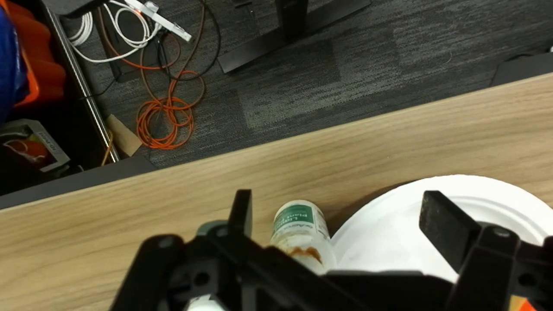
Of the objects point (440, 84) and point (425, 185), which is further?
point (440, 84)

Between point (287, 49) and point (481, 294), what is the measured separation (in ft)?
4.321

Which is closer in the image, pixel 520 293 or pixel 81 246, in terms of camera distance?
pixel 520 293

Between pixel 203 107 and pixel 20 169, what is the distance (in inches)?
26.54

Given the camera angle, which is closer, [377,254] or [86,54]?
[377,254]

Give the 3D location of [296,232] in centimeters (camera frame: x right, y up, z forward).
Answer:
(1.1, -4.5, 18.9)

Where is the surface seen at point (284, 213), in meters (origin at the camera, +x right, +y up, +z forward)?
(0.005, -0.042, 0.233)

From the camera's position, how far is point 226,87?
1342 mm

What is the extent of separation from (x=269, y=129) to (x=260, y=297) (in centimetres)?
127.8

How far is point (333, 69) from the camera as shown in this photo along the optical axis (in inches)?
51.61

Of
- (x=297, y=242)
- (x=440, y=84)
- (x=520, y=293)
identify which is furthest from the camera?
(x=440, y=84)

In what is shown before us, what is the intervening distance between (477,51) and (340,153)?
133.9cm

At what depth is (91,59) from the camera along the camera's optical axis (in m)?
1.346

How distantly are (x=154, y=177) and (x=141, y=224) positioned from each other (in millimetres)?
43

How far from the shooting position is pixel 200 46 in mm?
1320

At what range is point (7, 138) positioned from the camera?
1.141 m

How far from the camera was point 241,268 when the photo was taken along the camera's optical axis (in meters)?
0.093

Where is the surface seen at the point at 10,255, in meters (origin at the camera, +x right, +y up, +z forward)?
(-0.235, -0.086, 0.278)

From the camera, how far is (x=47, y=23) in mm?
1230

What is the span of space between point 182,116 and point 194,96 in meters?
0.102

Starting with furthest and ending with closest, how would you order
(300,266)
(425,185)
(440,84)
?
(440,84), (425,185), (300,266)

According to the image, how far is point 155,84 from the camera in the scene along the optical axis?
53.38 inches

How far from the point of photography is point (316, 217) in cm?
22.6
